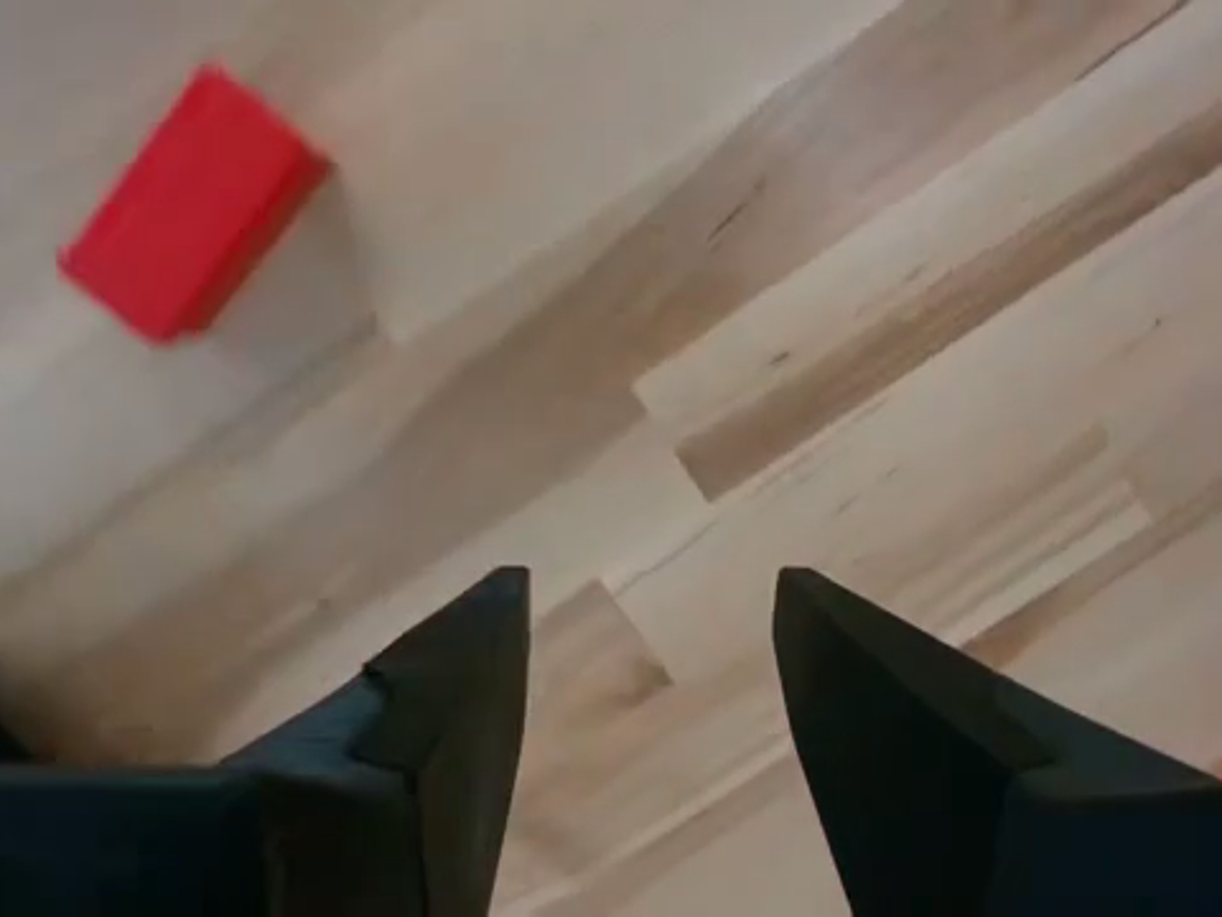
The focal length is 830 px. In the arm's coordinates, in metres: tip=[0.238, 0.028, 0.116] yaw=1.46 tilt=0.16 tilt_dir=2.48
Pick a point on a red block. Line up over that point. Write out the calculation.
Red block: pixel (192, 217)
Going straight down, the gripper lands at: (590, 437)
Offset right in the picture ≈ -0.092 m
Offset up in the picture ≈ 0.058 m
Picture right, in the arm's axes = (cos(yaw), sin(yaw)) = (cos(1.46), sin(1.46)) = (0.111, 0.994)
Picture up, in the arm's axes = (-sin(yaw), cos(yaw)) = (-0.994, 0.111)
Move = offset right * picture right + offset up * picture up = -0.092 * (0.111, 0.994) + 0.058 * (-0.994, 0.111) = (-0.068, -0.085) m
Goal = tip + move = (0.238, 0.028) + (-0.068, -0.085) = (0.170, -0.057) m
Distance to move = sqrt((-0.068)^2 + (-0.085)^2) = 0.109 m
Lined up to begin with (within 0.02 m)? 0.109 >= 0.02, so no
